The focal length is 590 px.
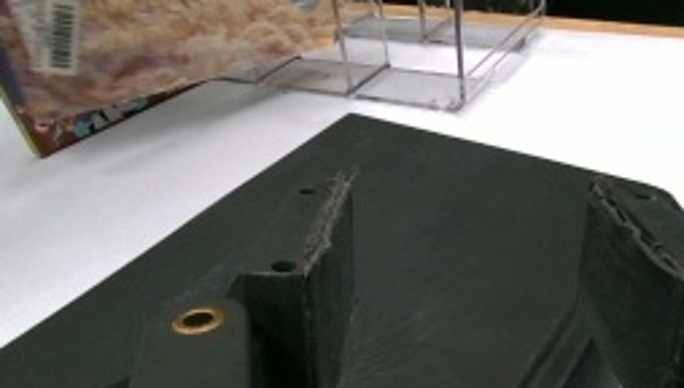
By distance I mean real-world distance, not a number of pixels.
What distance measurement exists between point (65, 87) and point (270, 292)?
30.7cm

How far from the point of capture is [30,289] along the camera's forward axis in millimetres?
273

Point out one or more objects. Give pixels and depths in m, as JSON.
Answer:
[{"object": "black cover", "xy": [459, 189], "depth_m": 0.209}]

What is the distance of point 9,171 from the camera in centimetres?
37.7

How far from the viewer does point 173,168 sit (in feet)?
1.128

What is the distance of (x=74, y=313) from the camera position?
19.6 centimetres

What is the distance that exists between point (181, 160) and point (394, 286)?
0.211 m

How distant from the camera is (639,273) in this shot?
0.078 meters

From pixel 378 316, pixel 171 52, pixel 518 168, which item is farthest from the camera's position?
pixel 171 52

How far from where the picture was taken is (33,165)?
379 mm

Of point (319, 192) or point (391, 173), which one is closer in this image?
point (319, 192)

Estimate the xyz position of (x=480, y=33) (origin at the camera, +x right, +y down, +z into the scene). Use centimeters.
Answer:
(10.4, -12.0, 43.0)

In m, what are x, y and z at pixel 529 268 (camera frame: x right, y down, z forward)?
(0.056, 0.022, 0.170)

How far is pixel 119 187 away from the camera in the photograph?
33.6cm

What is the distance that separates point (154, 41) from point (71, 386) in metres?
0.232

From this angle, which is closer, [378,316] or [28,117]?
[378,316]

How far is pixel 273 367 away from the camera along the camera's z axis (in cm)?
7.7

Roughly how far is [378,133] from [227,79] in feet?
0.728
